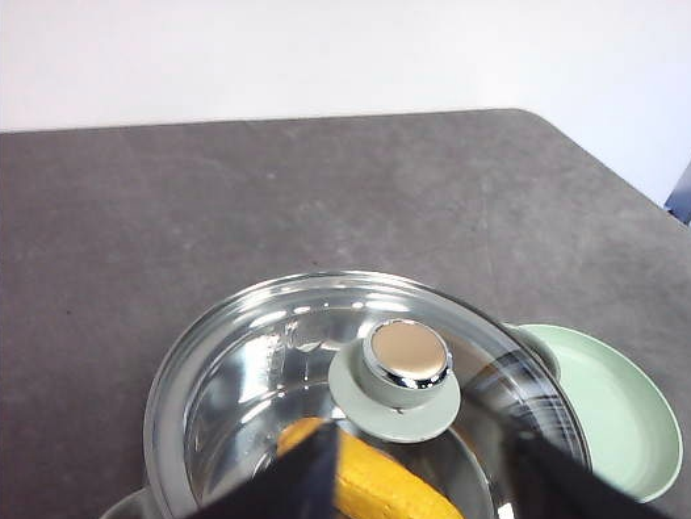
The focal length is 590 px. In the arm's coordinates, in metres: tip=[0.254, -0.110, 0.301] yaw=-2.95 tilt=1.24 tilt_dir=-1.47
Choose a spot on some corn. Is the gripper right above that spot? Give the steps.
Corn: pixel (389, 493)
Where the gripper would land: below the image
Gap right in the image ≈ 0.023 m
Gap up in the image ≈ 0.098 m
Image right, in the arm's axes = (cos(yaw), sin(yaw)) = (cos(-2.95), sin(-2.95)) = (-0.982, -0.190)
Image up, in the arm's axes = (-sin(yaw), cos(yaw)) = (0.190, -0.982)
Move = gap right * image right + gap up * image up = 0.023 * (-0.982, -0.190) + 0.098 * (0.190, -0.982) = (-0.004, -0.101) m
Target = tip + move = (0.254, -0.110) + (-0.004, -0.101) = (0.250, -0.211) m
Length of the move = sqrt((-0.004)^2 + (-0.101)^2) = 0.101 m
Lined up (within 0.02 m)? 0.101 >= 0.02, so no
